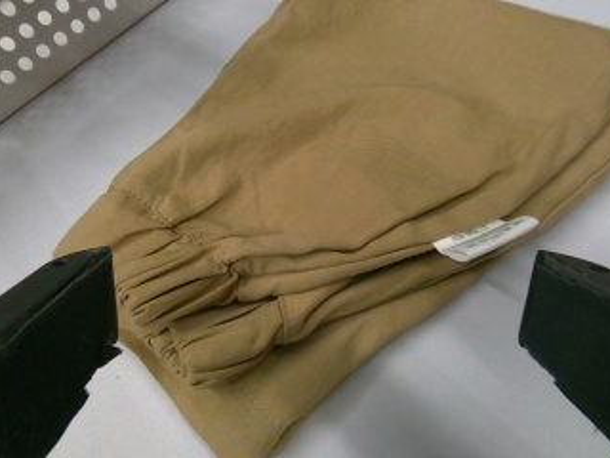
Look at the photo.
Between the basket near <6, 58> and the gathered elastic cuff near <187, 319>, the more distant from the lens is the basket.
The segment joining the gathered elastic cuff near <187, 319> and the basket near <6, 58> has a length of 24.7cm.
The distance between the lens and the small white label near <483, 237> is 13.0cm.
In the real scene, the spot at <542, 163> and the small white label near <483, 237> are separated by 4.1cm, point to point.
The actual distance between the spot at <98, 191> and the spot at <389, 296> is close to 16.8cm.
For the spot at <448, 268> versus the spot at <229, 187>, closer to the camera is the spot at <448, 268>.
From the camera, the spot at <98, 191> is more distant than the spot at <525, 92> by 5.2cm.
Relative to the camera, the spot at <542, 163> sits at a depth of 14.8cm.
